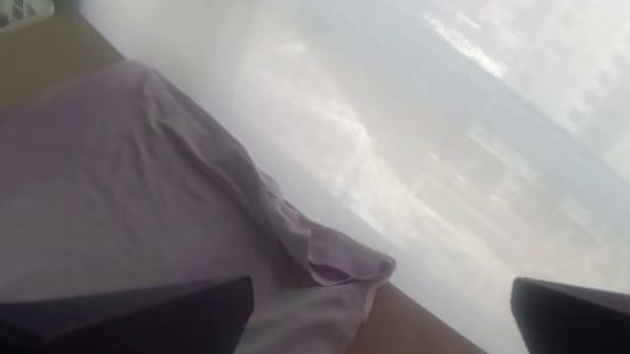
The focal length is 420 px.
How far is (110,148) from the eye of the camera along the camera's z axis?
1.775ft

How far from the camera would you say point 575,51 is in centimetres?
44.5

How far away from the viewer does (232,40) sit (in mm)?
804

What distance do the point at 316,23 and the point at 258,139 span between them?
0.296m

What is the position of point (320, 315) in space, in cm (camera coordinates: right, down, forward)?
(0.3, 16.0, 46.9)

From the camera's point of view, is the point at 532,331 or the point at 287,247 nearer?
the point at 532,331

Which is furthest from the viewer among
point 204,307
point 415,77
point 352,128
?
point 352,128

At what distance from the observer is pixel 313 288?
492 millimetres

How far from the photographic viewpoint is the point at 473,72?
54.9 cm

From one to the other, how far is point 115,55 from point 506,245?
29.78 inches

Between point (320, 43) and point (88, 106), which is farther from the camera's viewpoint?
point (320, 43)

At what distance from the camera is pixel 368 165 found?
2.401 feet

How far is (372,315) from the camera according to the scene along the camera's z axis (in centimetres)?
49.0

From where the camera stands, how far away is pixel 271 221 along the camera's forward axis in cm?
54.4

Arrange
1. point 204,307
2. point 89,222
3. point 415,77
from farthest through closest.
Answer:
point 415,77 > point 89,222 > point 204,307

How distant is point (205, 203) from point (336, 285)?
196mm

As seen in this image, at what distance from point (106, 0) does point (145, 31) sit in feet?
0.764

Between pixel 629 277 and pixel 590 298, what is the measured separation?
636 mm

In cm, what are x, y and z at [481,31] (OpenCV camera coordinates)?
(22.1, -20.1, 51.4)

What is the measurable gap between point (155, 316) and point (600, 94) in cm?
56.1

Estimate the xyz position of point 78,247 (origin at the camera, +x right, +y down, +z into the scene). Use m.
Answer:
(-0.279, 0.079, 0.430)

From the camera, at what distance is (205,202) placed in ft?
1.752

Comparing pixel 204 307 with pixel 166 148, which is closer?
pixel 204 307
